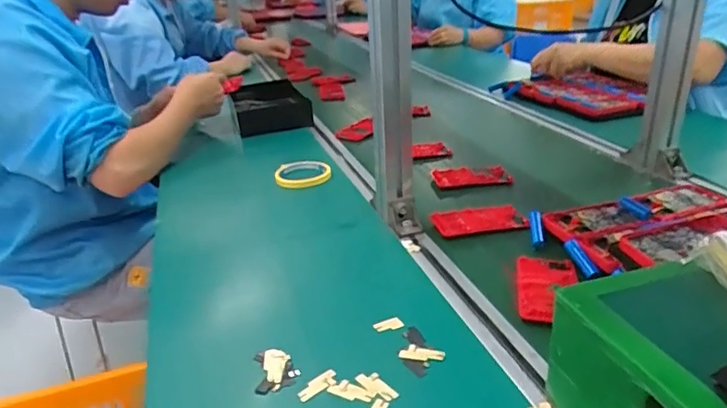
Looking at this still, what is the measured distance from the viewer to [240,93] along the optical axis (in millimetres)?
1241

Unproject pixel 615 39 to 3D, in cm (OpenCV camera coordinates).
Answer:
(59.3, -38.6, 126.9)

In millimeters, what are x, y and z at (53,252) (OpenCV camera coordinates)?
(-571, 88, 992)

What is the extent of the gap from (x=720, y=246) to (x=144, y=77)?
1.465m

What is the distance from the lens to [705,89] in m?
1.111

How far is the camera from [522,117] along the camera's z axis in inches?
45.32

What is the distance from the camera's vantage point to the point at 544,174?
47.02 inches

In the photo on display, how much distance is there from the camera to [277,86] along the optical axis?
1.251 metres

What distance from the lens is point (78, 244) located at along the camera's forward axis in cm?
100.9

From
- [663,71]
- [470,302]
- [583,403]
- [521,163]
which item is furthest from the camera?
[521,163]

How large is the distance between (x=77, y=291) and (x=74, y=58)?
0.432 metres

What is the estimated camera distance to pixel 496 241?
665mm

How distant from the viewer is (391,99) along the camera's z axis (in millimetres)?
633

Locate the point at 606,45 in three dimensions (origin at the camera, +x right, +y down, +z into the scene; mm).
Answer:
(561, -368, 1247)

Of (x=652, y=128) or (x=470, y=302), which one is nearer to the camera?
(x=470, y=302)

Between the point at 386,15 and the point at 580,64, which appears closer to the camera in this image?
the point at 386,15

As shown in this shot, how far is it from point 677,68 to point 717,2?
0.398 metres

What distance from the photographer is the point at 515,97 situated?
1.228m

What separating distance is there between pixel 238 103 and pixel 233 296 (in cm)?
46.1

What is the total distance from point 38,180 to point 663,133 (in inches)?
39.12

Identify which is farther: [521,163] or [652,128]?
[521,163]

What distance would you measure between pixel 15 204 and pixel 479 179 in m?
0.792

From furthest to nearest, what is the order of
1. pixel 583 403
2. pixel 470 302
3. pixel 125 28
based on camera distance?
pixel 125 28 → pixel 470 302 → pixel 583 403
